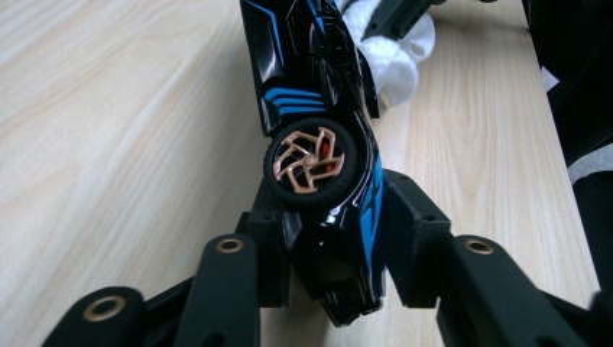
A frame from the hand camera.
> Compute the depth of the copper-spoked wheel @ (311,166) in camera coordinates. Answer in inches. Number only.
3.2
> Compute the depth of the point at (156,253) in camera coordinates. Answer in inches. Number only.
4.4
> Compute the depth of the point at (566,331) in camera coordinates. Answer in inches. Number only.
1.8
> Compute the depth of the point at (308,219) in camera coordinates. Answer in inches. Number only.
3.0
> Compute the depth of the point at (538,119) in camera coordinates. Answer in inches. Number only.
8.2
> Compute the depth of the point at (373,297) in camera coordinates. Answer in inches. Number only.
3.2
